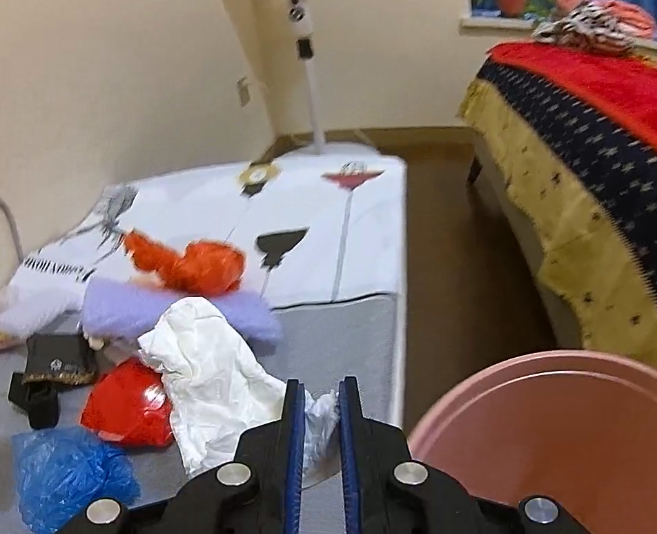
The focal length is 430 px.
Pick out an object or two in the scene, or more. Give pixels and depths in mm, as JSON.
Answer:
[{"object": "blue plastic bag", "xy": [72, 474], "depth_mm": 204}, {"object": "orange bag", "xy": [197, 267], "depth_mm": 339}, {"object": "crumpled white plastic bag", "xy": [210, 370], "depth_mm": 136}, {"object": "black box", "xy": [59, 367], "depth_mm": 296}, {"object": "lilac foam sheet", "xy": [128, 308], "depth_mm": 268}, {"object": "red bag", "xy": [131, 401], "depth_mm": 249}]

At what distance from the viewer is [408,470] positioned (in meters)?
0.075

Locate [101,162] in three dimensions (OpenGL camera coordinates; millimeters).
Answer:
(-388, 184, -640)

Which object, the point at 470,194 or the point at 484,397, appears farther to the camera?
the point at 470,194

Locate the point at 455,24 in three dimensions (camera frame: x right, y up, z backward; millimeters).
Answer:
(462, 884, -1312)

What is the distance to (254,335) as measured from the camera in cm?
30.1

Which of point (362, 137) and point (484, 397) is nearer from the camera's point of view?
point (484, 397)

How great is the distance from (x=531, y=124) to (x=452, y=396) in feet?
1.824

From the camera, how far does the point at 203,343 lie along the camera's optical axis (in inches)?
5.63

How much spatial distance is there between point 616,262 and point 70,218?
72.3 cm

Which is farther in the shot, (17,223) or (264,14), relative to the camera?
(264,14)

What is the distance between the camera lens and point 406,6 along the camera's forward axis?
4.226 feet

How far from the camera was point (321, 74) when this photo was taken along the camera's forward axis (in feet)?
4.788

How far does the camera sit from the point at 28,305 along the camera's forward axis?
1.163ft

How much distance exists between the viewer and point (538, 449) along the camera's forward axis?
11.72 inches

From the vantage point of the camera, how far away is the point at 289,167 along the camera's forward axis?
1.932 feet

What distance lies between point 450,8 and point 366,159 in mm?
1116

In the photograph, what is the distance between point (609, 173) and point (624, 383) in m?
0.231
